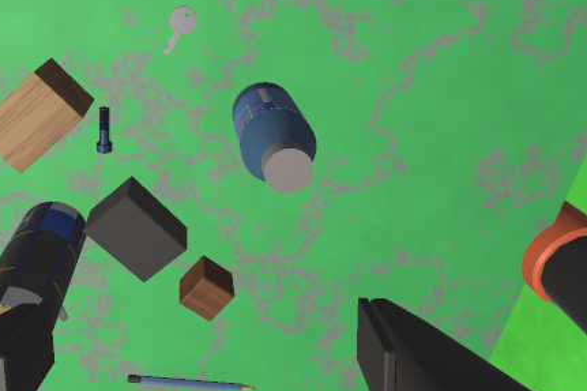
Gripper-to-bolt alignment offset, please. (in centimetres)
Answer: 9.7cm to the left; 1.7cm up
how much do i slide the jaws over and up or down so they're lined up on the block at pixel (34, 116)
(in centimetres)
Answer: 13.1cm to the left; 3.4cm up
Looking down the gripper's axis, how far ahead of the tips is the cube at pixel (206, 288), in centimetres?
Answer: 27.1cm
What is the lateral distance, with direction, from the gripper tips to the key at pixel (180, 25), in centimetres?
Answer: 3.5cm to the left
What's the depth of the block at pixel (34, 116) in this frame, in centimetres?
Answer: 32.9cm
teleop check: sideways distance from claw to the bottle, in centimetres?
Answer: 3.0cm to the right
